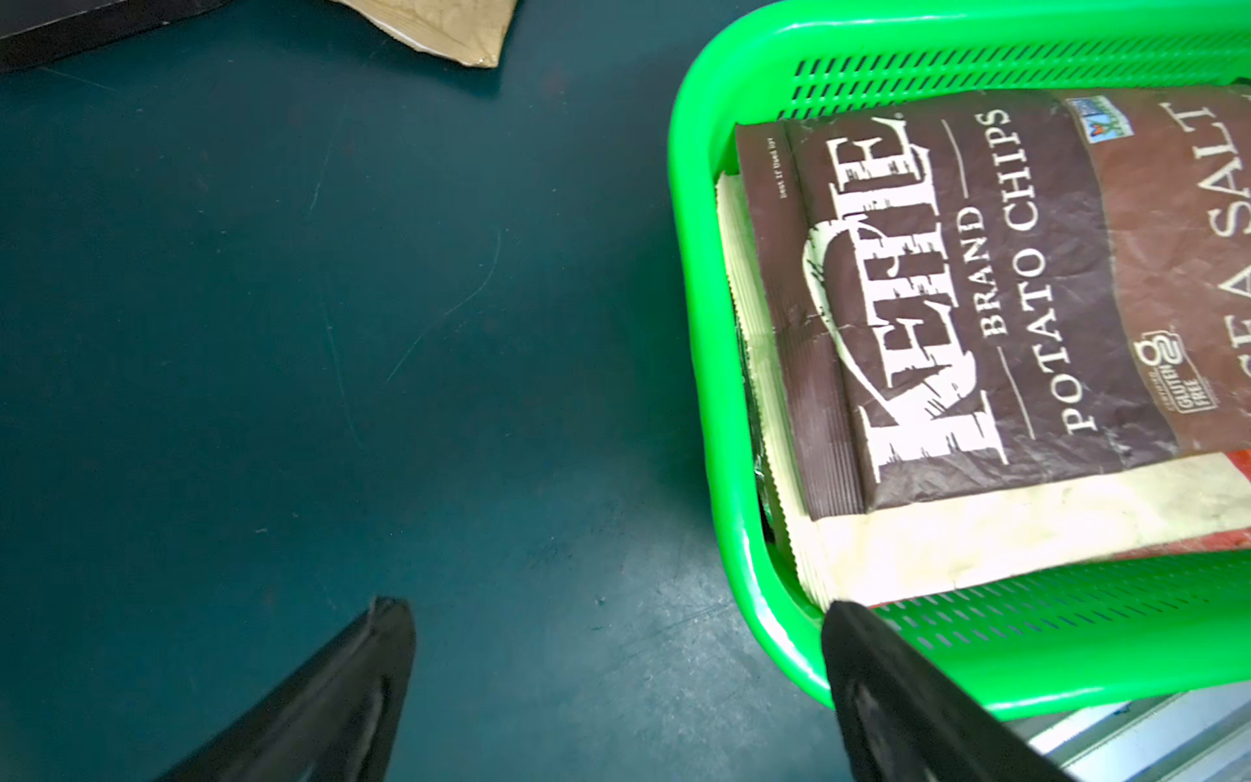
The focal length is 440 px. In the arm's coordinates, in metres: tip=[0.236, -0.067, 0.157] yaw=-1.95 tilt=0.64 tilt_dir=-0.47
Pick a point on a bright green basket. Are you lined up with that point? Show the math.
Bright green basket: pixel (1075, 637)
Spot straight below the gripper: (601, 527)
Offset right in the picture ≈ 0.172 m
Offset up in the picture ≈ -0.027 m
Picture right, in the arm's axes = (cos(yaw), sin(yaw)) = (cos(-1.95), sin(-1.95)) = (-0.370, -0.929)
Picture up, in the arm's axes = (-sin(yaw), cos(yaw)) = (0.929, -0.370)
Move = offset right × picture right + offset up × picture up = 0.172 × (-0.370, -0.929) + (-0.027) × (0.929, -0.370) = (-0.089, -0.150) m
Goal = tip + move = (0.236, -0.067) + (-0.089, -0.150) = (0.147, -0.217) m
Distance to move = √((-0.089)² + (-0.150)²) = 0.174 m
Lined up (within 0.02 m)? 0.174 ≥ 0.02, so no
